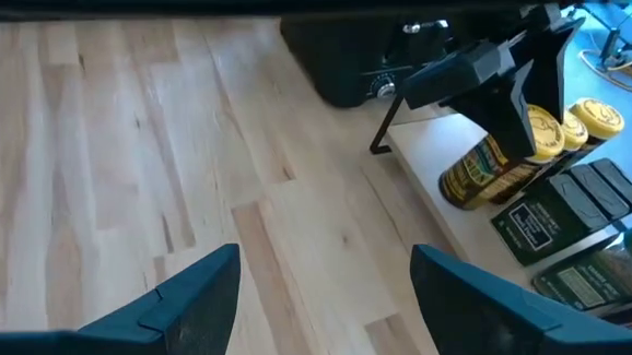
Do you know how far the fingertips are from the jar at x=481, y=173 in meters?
Estimated at 0.297 metres.

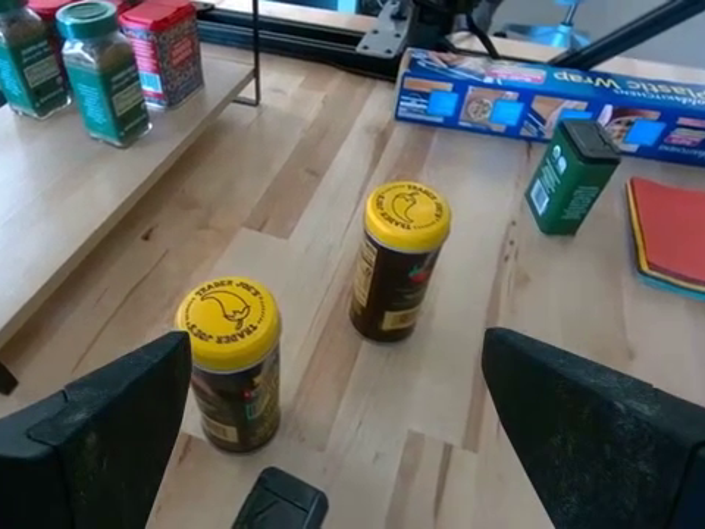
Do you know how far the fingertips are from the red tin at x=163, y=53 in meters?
Estimated at 0.399 metres.

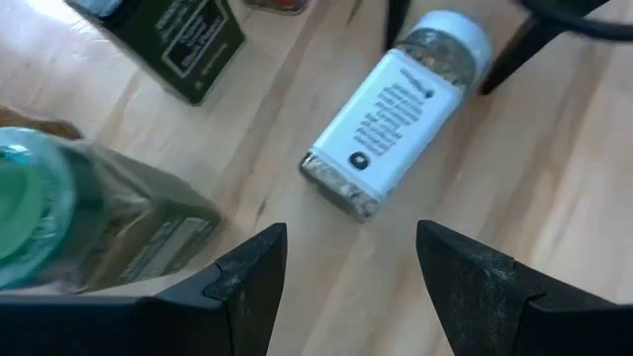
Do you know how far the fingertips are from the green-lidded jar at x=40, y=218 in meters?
Estimated at 0.087 metres.

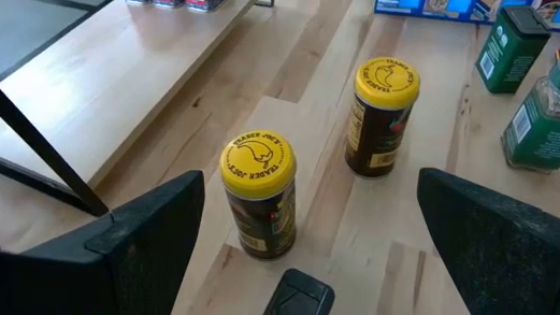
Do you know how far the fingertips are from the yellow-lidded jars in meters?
Estimated at 0.105 metres.

